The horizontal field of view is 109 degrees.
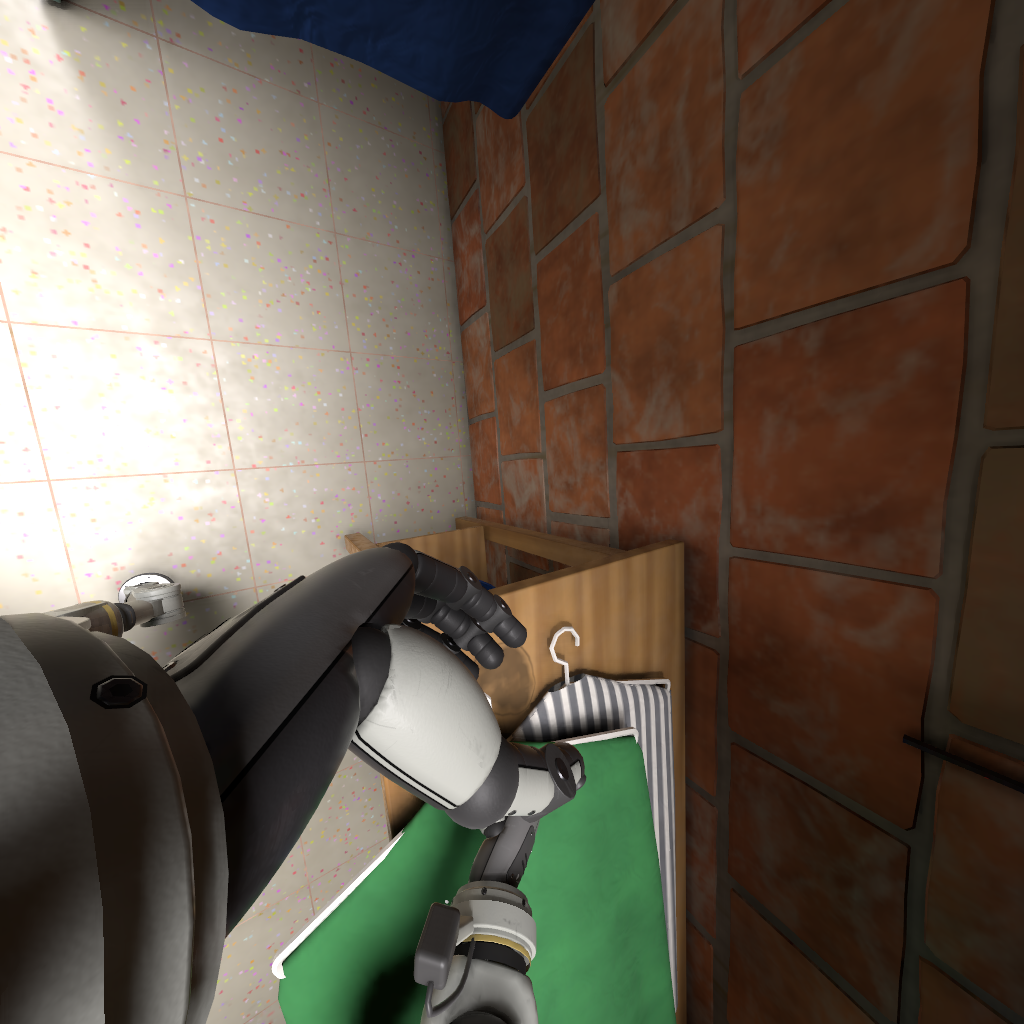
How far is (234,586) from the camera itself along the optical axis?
3.037 feet

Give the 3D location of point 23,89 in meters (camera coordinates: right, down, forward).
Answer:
(-0.938, -0.811, 0.690)

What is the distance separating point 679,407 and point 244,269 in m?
1.07

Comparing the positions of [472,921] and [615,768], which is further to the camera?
[615,768]

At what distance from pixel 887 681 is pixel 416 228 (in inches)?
56.91

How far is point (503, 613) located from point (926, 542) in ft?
1.58

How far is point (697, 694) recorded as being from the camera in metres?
0.62

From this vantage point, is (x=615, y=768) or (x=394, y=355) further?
(x=394, y=355)

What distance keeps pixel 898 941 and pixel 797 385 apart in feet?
2.24

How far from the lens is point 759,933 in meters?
0.58

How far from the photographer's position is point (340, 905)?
1.018ft

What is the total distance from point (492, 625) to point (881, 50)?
0.65 m

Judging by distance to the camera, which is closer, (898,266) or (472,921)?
(472,921)

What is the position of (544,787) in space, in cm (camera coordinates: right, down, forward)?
(0.8, 7.0, 9.2)

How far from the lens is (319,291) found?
3.188 ft

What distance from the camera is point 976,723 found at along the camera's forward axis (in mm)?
357

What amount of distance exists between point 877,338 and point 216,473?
1.23m

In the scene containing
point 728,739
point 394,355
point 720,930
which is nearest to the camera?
point 728,739

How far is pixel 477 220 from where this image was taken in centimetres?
100.3

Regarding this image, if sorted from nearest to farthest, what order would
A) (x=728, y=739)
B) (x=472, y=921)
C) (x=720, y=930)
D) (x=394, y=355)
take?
(x=472, y=921), (x=728, y=739), (x=720, y=930), (x=394, y=355)

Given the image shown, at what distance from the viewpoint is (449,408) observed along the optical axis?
1.19 meters

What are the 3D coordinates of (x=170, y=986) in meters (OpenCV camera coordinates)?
(-0.027, 0.038, 0.029)

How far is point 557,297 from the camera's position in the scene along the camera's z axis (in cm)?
77.8
